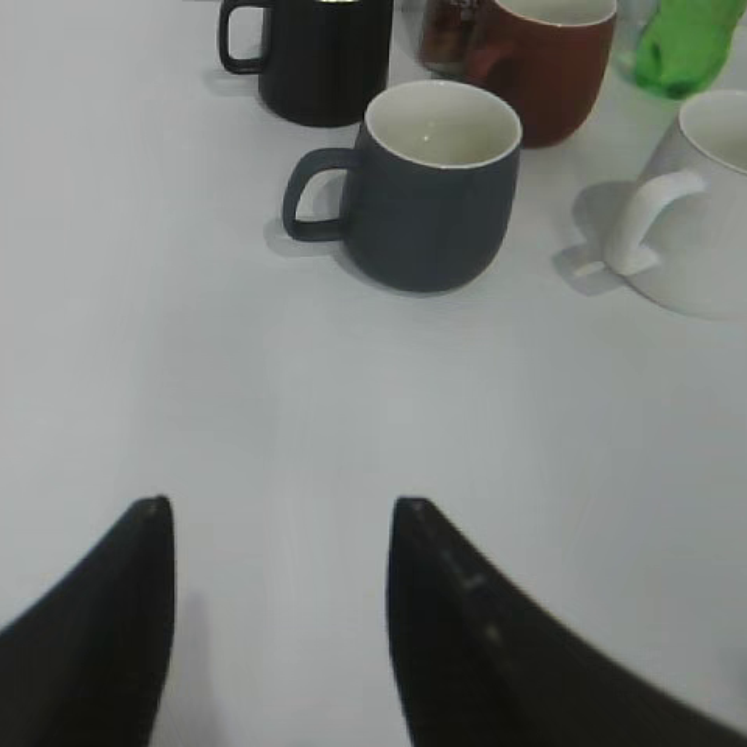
Does the left side of the frame lie nearer to the maroon mug than the right side does? Answer: no
Is there more horizontal room between the handle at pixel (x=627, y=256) and the right edge of the photo than between it and the left edge? Answer: no
Suppose a haze effect is added that grows stronger toward the bottom of the picture; which of the handle or the maroon mug looks hazier? Answer: the handle
